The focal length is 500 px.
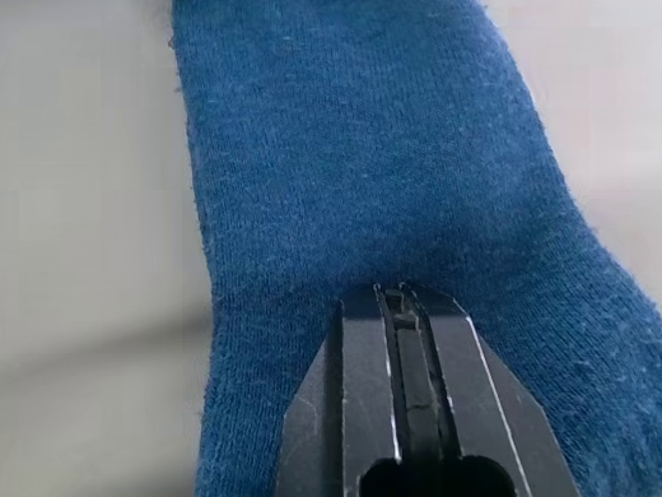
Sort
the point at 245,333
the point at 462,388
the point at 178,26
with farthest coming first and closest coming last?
the point at 178,26 > the point at 245,333 > the point at 462,388

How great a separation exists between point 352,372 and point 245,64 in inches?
3.36

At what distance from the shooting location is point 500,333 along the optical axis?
0.302ft

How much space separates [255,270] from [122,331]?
0.123 ft

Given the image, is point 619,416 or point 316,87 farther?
point 316,87

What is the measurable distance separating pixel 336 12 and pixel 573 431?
0.352 ft

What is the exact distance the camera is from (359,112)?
113 mm

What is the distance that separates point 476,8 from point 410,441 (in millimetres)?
108

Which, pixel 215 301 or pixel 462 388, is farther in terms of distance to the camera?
pixel 215 301

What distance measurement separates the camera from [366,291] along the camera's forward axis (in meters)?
0.084

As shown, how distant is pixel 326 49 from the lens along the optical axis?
4.75 inches

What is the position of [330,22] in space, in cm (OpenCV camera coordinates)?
(0.0, -5.6, 12.5)

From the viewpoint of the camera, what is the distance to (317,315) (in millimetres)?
94

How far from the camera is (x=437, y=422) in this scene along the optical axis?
0.202 ft

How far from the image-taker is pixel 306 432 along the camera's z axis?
0.202 ft

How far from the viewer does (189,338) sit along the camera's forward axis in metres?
0.112

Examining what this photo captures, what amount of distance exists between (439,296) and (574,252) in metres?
0.031

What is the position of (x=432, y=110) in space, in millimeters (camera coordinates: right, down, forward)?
(22, -30, 110)

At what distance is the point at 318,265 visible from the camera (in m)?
0.097

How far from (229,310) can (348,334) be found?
1.23 inches

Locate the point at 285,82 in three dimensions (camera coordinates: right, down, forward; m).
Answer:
(-0.011, -0.039, 0.118)

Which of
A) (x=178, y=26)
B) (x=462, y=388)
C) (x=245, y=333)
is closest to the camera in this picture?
(x=462, y=388)

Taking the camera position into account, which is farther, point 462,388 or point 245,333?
point 245,333
